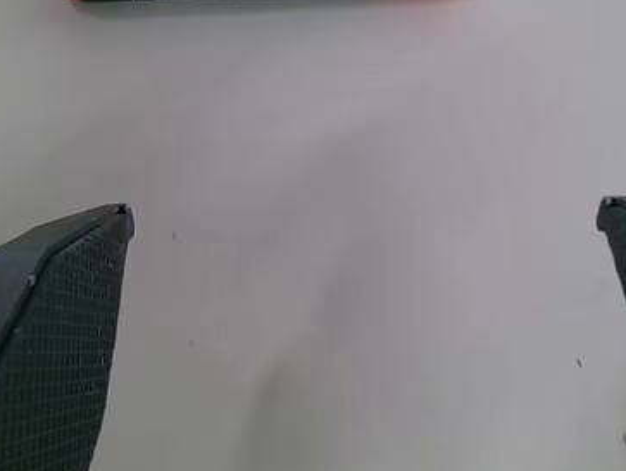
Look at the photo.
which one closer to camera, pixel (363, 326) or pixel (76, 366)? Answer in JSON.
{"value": "pixel (76, 366)"}

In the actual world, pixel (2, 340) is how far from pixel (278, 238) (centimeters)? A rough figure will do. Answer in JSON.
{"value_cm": 10}

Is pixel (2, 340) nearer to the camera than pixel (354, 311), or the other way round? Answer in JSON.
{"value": "pixel (2, 340)"}

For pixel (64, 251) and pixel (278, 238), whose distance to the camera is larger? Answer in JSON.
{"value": "pixel (278, 238)"}

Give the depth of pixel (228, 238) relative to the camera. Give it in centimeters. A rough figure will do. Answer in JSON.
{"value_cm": 15}

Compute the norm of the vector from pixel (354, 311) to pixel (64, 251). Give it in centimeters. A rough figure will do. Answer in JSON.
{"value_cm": 9}

